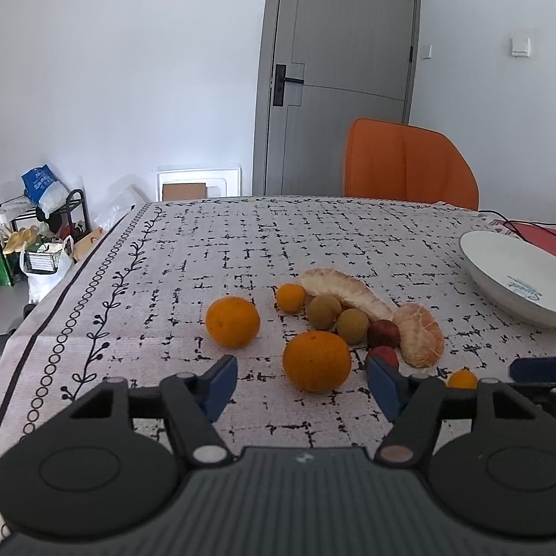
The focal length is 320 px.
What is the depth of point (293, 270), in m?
0.318
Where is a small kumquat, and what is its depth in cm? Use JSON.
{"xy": [291, 298], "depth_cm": 26.0}
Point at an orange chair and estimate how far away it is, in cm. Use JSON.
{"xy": [410, 165], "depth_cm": 85.4}
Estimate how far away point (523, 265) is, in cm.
37.4
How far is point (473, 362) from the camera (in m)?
0.230
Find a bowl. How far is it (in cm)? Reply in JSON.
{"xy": [521, 274], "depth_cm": 36.4}
